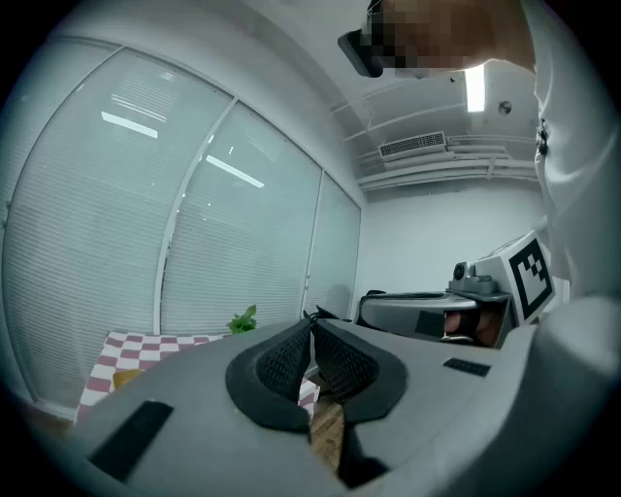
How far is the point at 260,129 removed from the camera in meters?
0.99

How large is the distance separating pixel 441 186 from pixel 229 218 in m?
2.90

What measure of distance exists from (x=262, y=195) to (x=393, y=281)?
2012 mm

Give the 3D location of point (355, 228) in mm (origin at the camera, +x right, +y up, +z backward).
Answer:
(702, 290, -2230)

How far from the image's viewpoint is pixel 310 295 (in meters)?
1.39

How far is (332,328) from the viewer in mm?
91

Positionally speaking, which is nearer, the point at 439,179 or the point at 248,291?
the point at 248,291

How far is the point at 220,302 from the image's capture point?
30.74 inches

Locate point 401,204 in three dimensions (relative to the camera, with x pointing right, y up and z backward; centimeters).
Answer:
(152.0, 72.0, -218.5)

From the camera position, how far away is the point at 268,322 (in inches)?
40.36

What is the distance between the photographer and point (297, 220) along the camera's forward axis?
130.0 centimetres

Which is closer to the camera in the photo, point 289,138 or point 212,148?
point 212,148

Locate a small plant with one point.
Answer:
(244, 321)

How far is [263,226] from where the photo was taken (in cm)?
103.7

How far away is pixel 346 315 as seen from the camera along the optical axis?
195.1 cm

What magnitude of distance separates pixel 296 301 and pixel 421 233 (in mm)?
1999

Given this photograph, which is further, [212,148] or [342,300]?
[342,300]

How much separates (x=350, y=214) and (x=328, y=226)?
675mm
